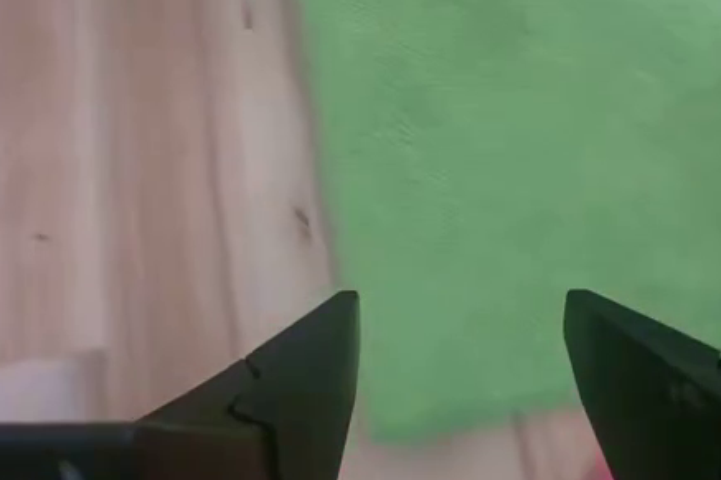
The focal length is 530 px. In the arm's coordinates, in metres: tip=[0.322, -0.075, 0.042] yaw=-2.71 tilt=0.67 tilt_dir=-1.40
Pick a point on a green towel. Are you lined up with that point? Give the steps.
Green towel: pixel (611, 131)
Going straight down, the gripper lands at: (407, 329)
Offset right in the image ≈ 0.072 m
Offset up in the image ≈ 0.069 m
Image right, in the arm's axes = (cos(yaw), sin(yaw)) = (cos(-2.71), sin(-2.71)) = (-0.908, -0.418)
Image up, in the arm's axes = (-sin(yaw), cos(yaw)) = (0.418, -0.908)
Move = offset right * image right + offset up * image up = 0.072 * (-0.908, -0.418) + 0.069 * (0.418, -0.908) = (-0.037, -0.093) m
Goal = tip + move = (0.322, -0.075) + (-0.037, -0.093) = (0.285, -0.168) m
Distance to move = sqrt((-0.037)^2 + (-0.093)^2) = 0.100 m
Lined up (within 0.02 m)? 0.100 >= 0.02, so no
